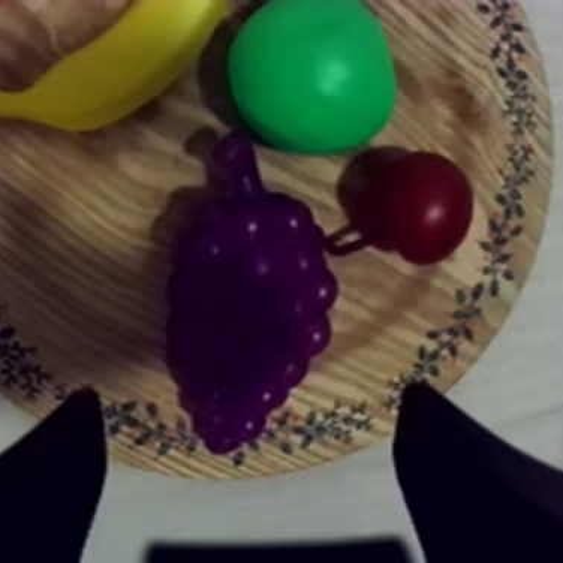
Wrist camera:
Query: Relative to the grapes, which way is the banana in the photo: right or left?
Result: left
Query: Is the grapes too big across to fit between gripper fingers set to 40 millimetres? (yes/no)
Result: yes
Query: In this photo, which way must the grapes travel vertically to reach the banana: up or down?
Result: up
